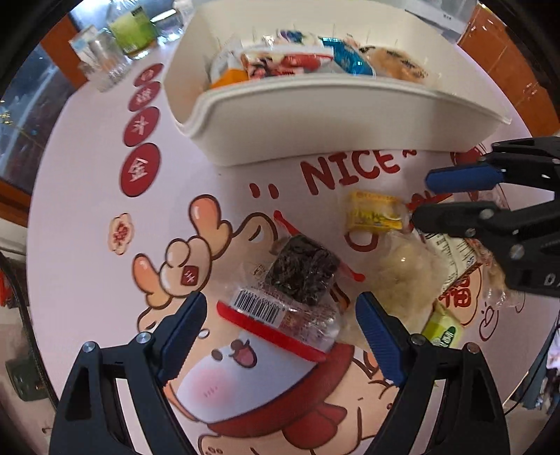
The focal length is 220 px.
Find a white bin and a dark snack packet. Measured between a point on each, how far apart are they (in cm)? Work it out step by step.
White bin: pixel (315, 129), depth ≈ 13.2 cm
Dark snack packet: pixel (292, 290), depth ≈ 13.5 cm
Offset across the image ≈ 10.9 cm
Depth offset = 13.5 - 13.2 = 0.3 cm
Straight-line distance = √(offset across the image² + depth offset²) = √(10.9² + 0.3²) = 10.9 cm
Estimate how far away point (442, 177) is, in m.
0.111
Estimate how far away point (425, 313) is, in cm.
14.2
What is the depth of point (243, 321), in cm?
14.4
